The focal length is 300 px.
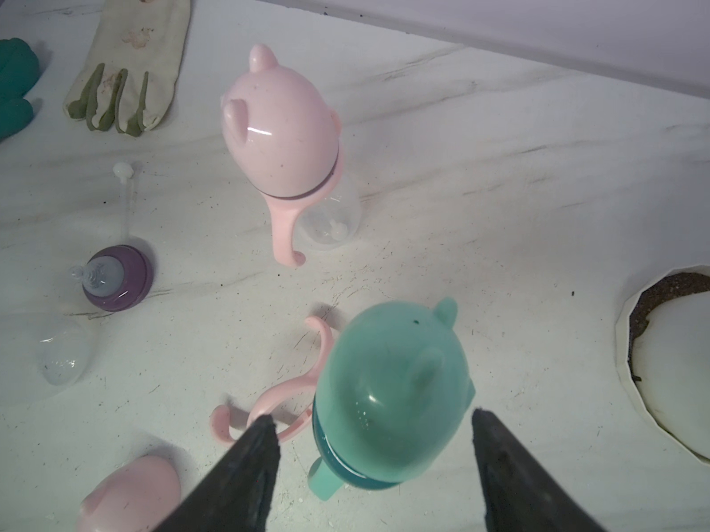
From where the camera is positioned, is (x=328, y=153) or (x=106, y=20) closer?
(x=328, y=153)

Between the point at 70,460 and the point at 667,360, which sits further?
the point at 70,460

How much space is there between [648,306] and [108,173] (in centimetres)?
61.9

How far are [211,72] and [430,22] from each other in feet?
0.988

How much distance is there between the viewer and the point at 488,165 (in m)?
0.332

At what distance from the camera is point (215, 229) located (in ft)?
1.164

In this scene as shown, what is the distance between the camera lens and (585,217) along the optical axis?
1.004 ft

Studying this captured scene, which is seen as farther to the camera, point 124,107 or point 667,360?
point 124,107

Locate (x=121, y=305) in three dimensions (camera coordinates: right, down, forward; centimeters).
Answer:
(-24.6, 3.9, 33.3)

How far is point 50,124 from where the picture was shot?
0.417 metres

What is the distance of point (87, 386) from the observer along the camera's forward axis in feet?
1.090

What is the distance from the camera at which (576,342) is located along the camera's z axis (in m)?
0.282

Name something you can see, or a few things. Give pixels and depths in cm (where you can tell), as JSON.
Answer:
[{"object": "purple nipple collar", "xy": [117, 279], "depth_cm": 32.6}, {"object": "bare clear bottle", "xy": [64, 355]}]

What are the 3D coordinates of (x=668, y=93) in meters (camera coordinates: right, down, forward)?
(0.368, -0.188, 0.323)

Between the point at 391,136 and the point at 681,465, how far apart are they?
1.343ft

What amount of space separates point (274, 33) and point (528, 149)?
0.361m

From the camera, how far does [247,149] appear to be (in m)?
0.168

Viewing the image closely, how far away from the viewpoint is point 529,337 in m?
0.288
